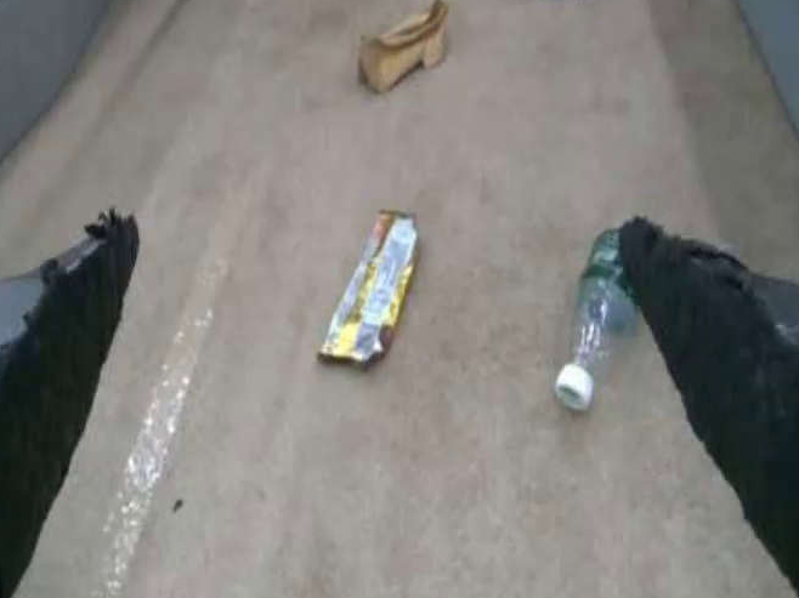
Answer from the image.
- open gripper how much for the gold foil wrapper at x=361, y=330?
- 2.6in
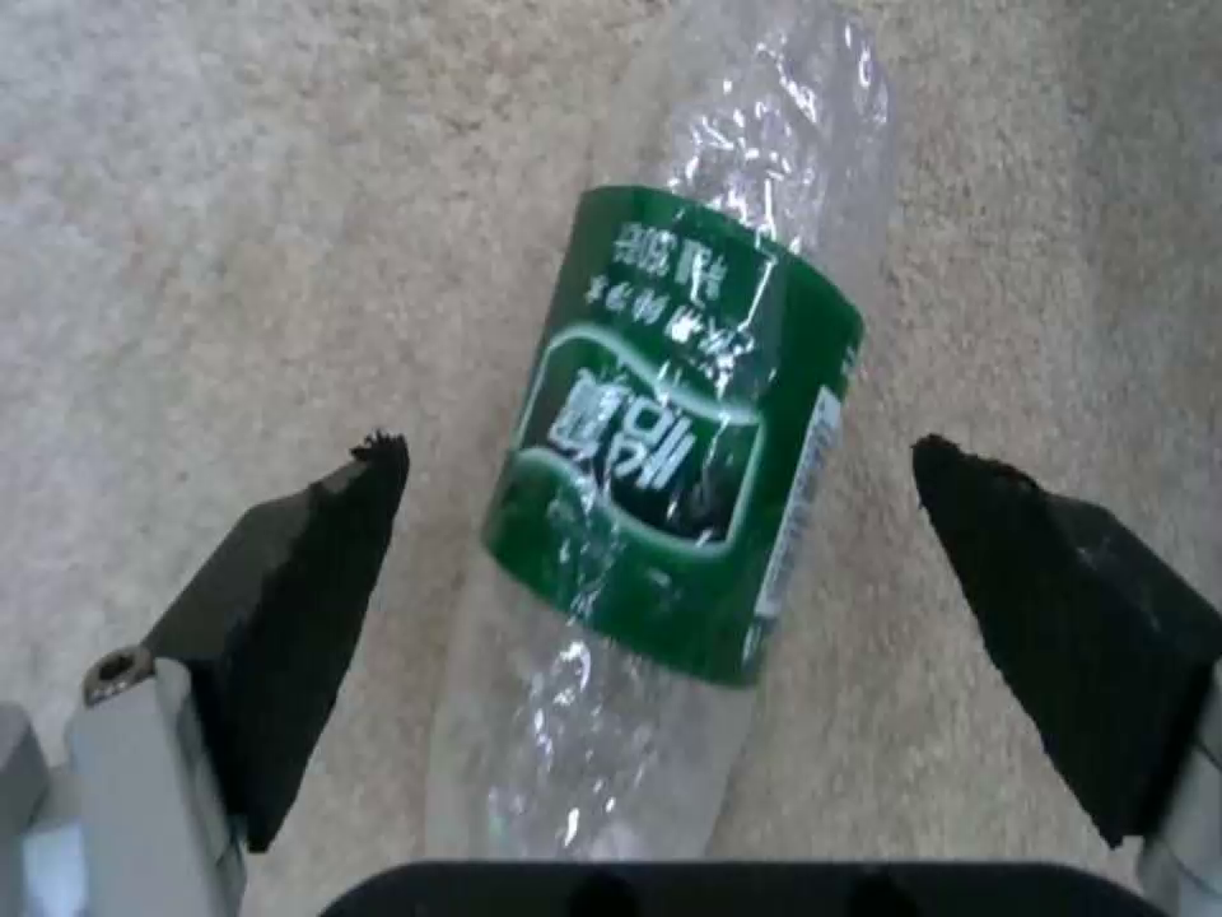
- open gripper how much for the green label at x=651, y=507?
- 1.8in
